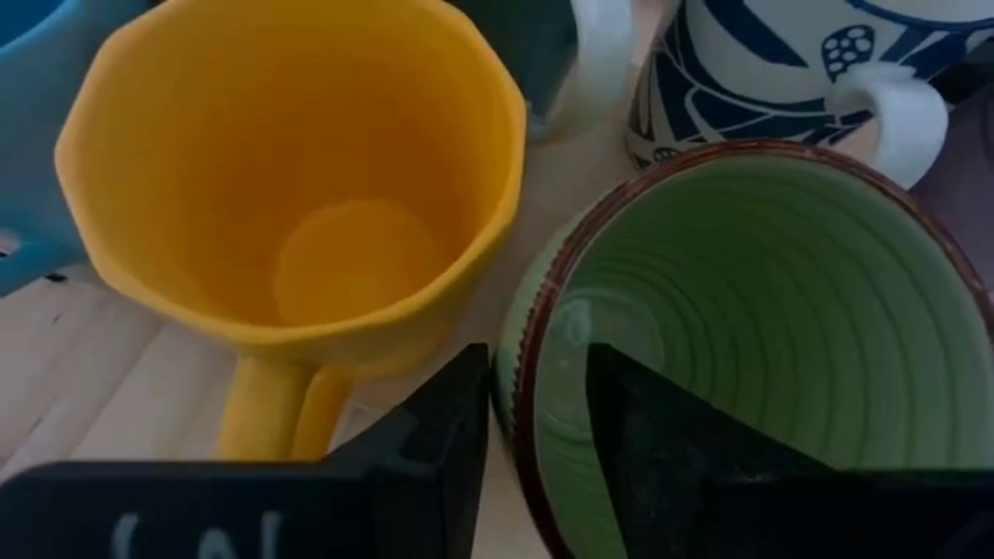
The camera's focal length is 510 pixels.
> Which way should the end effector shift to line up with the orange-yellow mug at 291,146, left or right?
Left.
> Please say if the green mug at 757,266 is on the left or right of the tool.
Right.
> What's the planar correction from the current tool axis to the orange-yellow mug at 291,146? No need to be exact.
Left 8 centimeters, up 4 centimeters.
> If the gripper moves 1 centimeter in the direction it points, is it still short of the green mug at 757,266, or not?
Yep.
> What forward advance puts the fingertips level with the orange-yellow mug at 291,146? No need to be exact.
Around 7 centimeters.
